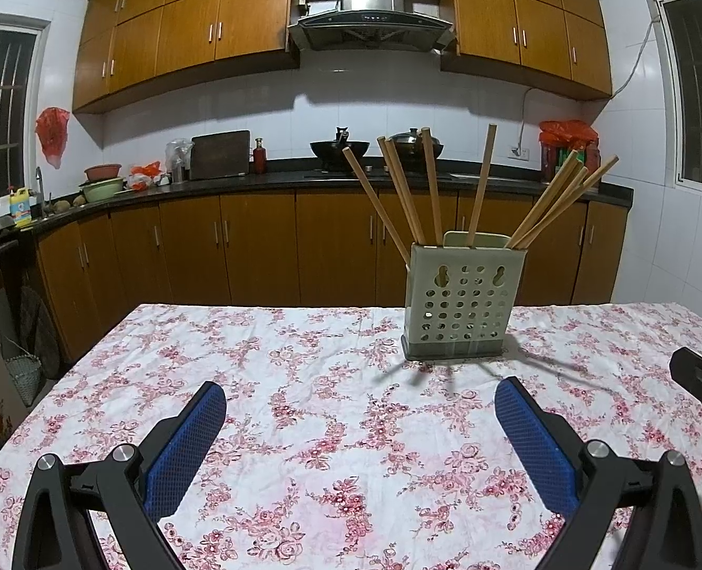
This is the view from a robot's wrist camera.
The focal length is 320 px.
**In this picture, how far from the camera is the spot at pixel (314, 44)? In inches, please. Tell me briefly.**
Along the camera's viewing axis, the spot at pixel (314, 44) is 61 inches out.

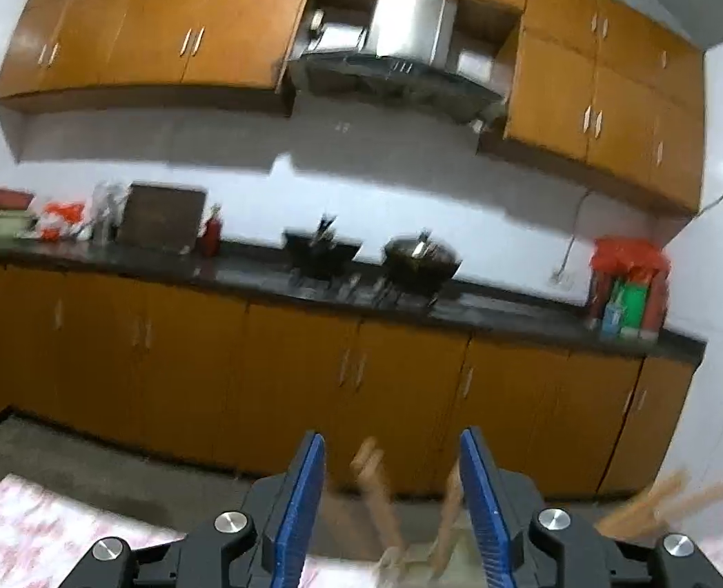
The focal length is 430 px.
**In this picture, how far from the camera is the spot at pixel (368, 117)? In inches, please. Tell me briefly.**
Along the camera's viewing axis, the spot at pixel (368, 117) is 74 inches out.

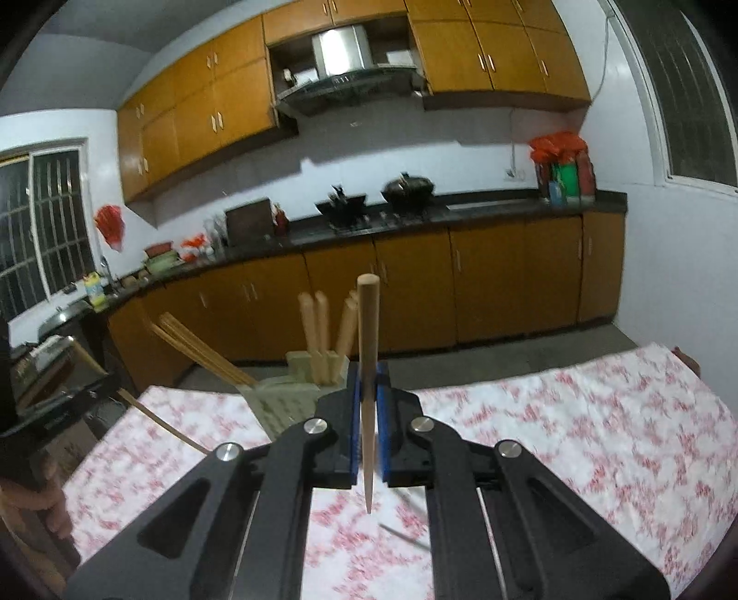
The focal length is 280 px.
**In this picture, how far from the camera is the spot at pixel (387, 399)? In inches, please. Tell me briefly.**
Along the camera's viewing axis, the spot at pixel (387, 399) is 4 inches out.

